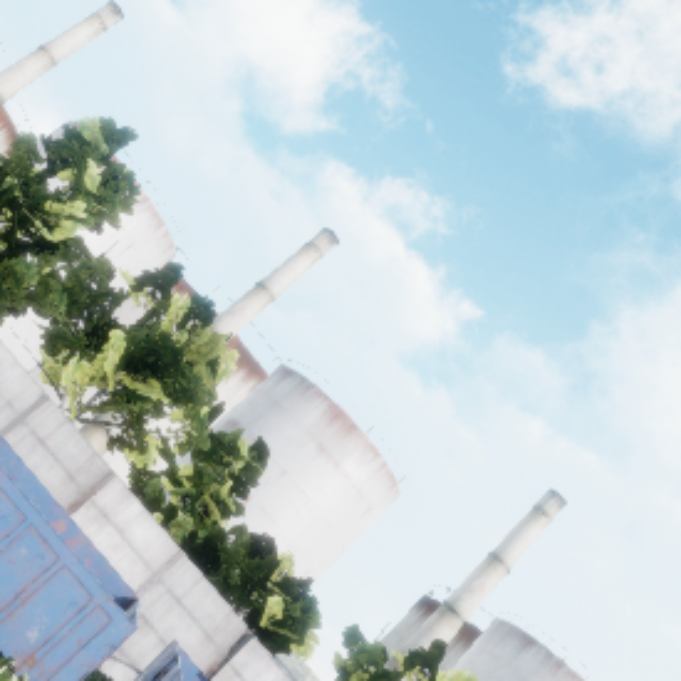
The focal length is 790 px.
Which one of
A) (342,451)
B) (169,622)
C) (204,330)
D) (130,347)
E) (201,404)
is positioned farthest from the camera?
(342,451)

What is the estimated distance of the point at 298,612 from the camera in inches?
1060

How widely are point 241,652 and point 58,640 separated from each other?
817 cm

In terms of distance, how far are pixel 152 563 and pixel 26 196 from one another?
13443mm

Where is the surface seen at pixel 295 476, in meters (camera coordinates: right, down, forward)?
(-3.23, 8.83, 53.13)

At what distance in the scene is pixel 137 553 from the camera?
22.1m

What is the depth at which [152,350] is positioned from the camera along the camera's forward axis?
23620mm

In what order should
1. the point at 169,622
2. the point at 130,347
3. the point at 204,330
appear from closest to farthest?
the point at 169,622
the point at 130,347
the point at 204,330

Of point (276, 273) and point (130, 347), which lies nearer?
point (130, 347)

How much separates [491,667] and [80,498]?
44.1 metres

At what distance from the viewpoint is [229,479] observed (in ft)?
103

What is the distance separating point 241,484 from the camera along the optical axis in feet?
101

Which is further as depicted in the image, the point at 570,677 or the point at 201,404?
the point at 570,677

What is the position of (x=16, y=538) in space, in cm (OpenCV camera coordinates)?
(-628, 375, 1505)

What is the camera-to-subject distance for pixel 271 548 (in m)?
27.3

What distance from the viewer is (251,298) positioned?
178 feet

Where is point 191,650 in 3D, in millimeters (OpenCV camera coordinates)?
(-4170, 8355, 22013)

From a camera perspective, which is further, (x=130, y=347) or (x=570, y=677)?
(x=570, y=677)

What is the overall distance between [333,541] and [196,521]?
26986 millimetres

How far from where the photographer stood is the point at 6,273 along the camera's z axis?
84.4ft

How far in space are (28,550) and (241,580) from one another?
1295 cm

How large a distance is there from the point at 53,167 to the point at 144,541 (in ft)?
42.6

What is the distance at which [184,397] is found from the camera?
28.2m
